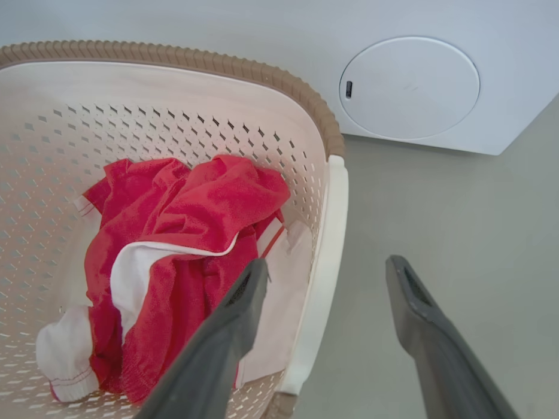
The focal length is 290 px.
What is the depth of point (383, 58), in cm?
20.0
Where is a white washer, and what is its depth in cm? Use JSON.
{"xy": [507, 36], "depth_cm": 16.8}
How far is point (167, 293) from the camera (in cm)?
18.2
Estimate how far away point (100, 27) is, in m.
0.22
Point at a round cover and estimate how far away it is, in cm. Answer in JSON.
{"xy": [412, 90], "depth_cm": 22.5}
